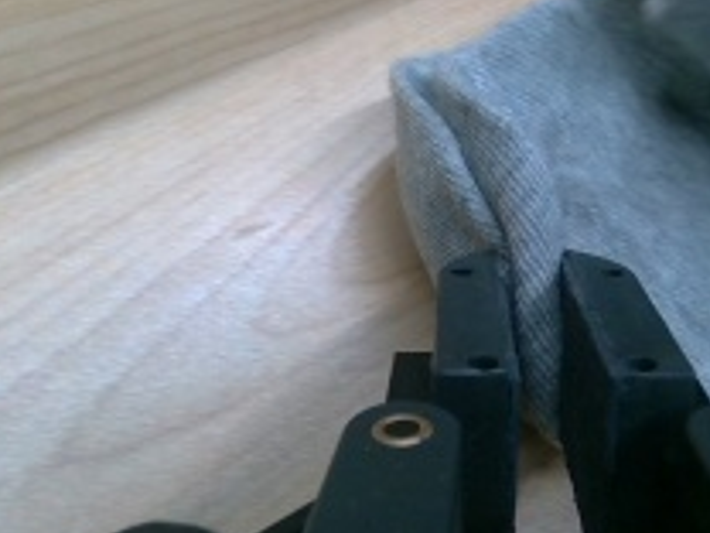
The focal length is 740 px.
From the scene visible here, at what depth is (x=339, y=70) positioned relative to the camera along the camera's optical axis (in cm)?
14.4

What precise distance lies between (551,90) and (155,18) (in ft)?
0.245

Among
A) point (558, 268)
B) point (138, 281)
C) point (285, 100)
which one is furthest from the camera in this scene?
point (285, 100)

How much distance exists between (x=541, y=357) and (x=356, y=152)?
2.35 inches

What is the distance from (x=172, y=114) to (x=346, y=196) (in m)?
0.032

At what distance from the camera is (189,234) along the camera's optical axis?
118 millimetres

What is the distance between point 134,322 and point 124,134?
0.035m

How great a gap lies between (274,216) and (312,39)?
0.044 m

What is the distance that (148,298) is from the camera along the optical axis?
11.1 cm

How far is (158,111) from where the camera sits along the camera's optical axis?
0.427 ft

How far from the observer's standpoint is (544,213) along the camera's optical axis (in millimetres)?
92

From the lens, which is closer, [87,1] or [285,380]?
[285,380]

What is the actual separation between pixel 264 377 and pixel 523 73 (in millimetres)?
60

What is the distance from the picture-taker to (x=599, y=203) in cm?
10.7

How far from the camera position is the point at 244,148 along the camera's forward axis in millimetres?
129

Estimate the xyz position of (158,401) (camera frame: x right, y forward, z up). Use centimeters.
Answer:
(-2.6, 10.3, -1.8)

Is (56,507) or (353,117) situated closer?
(56,507)

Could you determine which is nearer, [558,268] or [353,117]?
[558,268]

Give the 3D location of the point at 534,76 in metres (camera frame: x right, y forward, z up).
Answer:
(0.028, 0.113, 0.030)

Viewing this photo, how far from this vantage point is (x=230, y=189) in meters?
0.124

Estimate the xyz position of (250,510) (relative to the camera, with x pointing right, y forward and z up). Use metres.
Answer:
(-0.013, 0.097, -0.031)

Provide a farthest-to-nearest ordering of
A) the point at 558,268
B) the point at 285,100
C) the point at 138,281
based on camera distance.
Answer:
1. the point at 285,100
2. the point at 138,281
3. the point at 558,268

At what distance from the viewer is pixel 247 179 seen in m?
0.126
